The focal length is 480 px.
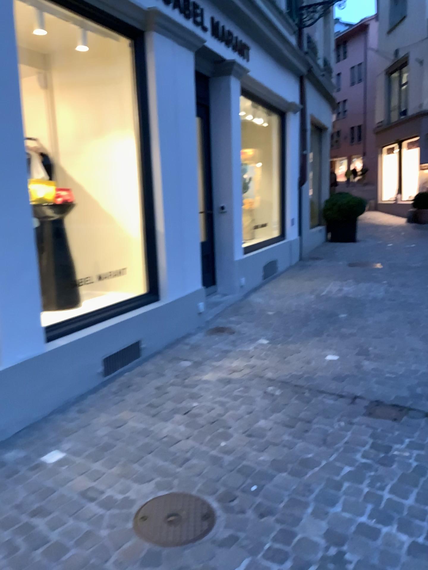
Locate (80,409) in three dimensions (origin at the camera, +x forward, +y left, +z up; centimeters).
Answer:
(290, 81, -79)

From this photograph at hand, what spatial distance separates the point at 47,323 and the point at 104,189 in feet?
5.12

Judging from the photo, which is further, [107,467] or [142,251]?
[142,251]

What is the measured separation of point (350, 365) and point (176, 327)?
59.1 inches

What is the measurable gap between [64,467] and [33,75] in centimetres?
350

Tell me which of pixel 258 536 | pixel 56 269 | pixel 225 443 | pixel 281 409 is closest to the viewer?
pixel 258 536

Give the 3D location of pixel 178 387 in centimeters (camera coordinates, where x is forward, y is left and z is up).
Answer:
(319, 23, -73)

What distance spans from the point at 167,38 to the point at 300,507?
3.65m

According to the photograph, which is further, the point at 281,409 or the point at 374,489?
the point at 281,409

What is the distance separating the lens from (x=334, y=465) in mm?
2268

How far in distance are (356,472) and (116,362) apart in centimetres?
190

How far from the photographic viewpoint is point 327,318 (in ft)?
15.4

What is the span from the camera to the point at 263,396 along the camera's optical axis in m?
3.03

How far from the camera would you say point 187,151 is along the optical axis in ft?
14.2

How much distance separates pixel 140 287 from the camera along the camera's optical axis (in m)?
4.25

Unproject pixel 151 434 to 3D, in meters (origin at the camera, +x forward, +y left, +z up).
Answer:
(2.61, 0.34, -0.85)

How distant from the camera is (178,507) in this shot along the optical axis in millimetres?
1999

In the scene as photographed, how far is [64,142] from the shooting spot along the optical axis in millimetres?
4281

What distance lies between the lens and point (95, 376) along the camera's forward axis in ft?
10.8

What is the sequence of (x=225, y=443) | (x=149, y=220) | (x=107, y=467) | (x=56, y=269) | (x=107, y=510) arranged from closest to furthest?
(x=107, y=510)
(x=107, y=467)
(x=225, y=443)
(x=56, y=269)
(x=149, y=220)

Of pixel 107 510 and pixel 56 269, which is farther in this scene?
pixel 56 269

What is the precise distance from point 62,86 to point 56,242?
5.07ft

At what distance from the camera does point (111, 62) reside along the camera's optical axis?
13.1 ft
